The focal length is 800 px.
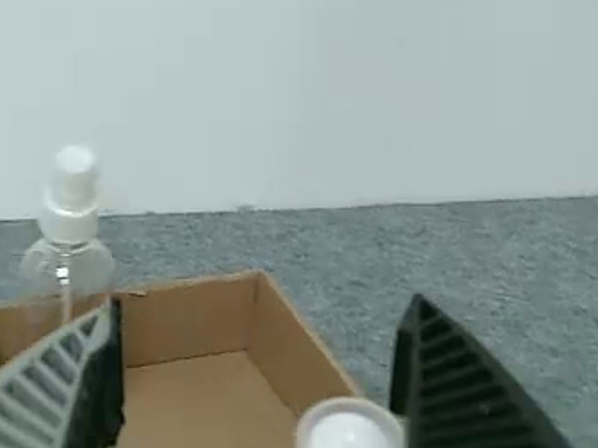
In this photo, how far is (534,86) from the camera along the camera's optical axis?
72.3cm

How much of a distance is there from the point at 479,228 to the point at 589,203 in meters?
0.128

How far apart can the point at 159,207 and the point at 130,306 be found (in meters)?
0.197

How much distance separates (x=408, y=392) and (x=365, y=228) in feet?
1.845

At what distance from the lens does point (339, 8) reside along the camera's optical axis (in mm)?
621

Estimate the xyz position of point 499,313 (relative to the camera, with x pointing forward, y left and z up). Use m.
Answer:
(0.612, -0.144, -0.065)

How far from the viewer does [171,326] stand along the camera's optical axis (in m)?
0.479

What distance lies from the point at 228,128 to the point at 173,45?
3.50 inches

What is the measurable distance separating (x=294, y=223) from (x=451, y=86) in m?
0.180

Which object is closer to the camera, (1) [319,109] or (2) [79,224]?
(2) [79,224]

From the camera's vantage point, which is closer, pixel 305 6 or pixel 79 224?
pixel 79 224

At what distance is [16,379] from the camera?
103 millimetres

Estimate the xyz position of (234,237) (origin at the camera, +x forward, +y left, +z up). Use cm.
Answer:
(62.6, 5.1, -1.1)

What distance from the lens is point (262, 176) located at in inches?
26.52

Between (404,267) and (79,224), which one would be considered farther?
(404,267)

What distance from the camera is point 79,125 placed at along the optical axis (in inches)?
23.16

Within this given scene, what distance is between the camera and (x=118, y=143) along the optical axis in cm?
60.8

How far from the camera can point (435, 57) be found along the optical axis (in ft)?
2.214

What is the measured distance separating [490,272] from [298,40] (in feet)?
0.773

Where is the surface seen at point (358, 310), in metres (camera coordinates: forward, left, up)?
(0.578, -0.041, -0.061)

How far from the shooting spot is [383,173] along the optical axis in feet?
2.370
